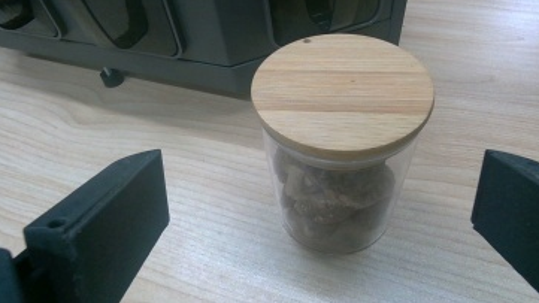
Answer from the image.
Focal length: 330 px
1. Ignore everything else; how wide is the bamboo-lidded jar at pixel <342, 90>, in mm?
54 mm
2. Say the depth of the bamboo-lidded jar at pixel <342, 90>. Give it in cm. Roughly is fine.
11 cm
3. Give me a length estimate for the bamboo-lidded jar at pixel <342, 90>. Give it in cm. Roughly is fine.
9 cm
